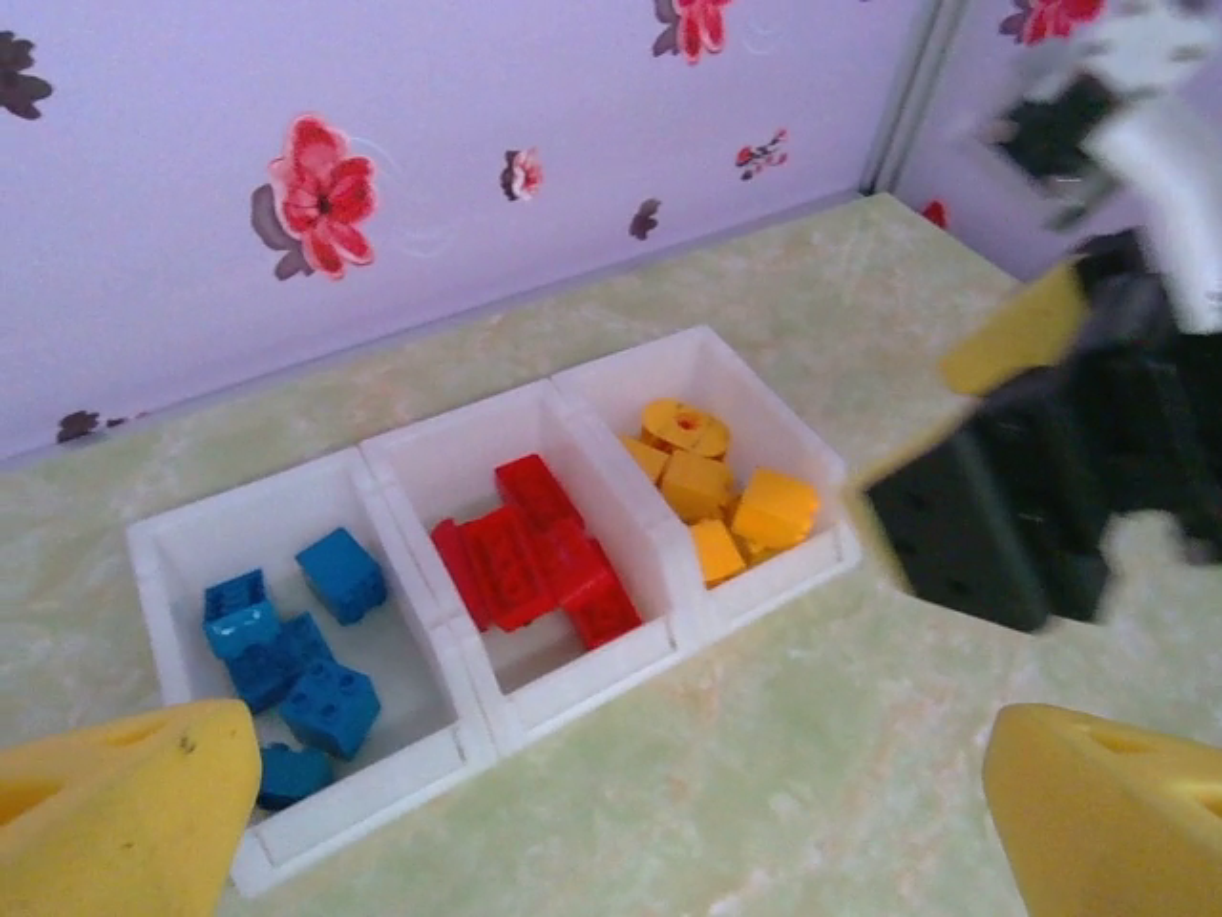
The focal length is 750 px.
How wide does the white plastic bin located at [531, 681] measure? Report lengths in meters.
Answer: approx. 0.122 m
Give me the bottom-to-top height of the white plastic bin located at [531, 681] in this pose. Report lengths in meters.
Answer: approx. 0.079 m
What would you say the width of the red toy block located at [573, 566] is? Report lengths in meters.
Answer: approx. 0.036 m
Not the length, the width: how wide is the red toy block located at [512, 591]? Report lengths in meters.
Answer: approx. 0.034 m
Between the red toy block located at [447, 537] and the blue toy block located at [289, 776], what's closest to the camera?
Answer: the blue toy block
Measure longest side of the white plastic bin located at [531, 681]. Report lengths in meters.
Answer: approx. 0.183 m
